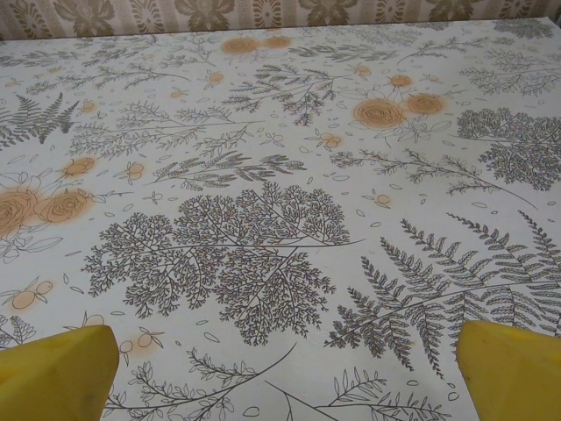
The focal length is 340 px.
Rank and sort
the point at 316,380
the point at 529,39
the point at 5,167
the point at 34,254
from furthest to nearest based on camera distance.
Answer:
1. the point at 529,39
2. the point at 5,167
3. the point at 34,254
4. the point at 316,380

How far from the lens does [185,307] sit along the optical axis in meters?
0.18

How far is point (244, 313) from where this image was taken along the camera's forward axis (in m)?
0.17

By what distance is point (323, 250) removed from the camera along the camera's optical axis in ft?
0.65

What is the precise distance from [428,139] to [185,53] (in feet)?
0.86

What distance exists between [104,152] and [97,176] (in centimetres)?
2.8

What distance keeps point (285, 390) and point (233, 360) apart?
0.03m

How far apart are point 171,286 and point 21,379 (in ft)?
0.40

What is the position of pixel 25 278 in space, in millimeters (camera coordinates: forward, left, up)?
(195, 148, -39)

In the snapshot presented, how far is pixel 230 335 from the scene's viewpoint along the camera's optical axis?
0.553ft

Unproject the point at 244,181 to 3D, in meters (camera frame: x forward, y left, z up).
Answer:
(0.236, 0.027, 0.019)

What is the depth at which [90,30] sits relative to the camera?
41.2cm

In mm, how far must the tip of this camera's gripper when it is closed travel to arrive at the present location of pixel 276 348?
77

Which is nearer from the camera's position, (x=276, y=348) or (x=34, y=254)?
(x=276, y=348)

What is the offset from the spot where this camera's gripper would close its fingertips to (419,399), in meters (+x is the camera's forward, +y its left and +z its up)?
(0.053, -0.058, -0.046)

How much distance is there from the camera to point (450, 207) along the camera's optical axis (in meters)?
0.21

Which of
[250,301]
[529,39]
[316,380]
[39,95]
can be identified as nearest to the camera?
[316,380]

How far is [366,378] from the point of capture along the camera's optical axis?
6.03 inches

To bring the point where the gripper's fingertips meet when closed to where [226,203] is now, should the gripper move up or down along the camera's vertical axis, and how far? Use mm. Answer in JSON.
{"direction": "up", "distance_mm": 40}

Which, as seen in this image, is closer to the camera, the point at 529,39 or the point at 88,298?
the point at 88,298

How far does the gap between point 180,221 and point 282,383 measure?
11.5 centimetres

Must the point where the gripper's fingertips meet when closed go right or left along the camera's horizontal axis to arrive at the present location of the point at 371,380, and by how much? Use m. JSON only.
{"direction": "right", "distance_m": 0.038}

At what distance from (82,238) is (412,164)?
0.731 feet

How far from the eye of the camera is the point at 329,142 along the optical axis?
0.851 ft

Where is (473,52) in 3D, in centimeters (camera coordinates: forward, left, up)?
(33.9, -19.1, 15.8)

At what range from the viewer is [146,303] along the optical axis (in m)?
0.18

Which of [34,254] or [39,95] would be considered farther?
[39,95]
